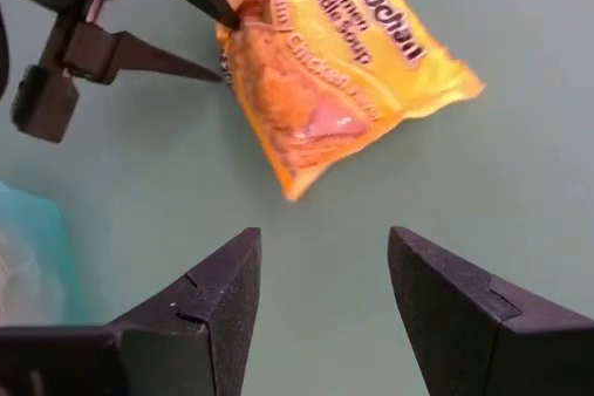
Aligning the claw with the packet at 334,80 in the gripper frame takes 0.9cm right and 3.5cm up.
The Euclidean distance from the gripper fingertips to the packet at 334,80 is 13.5cm.
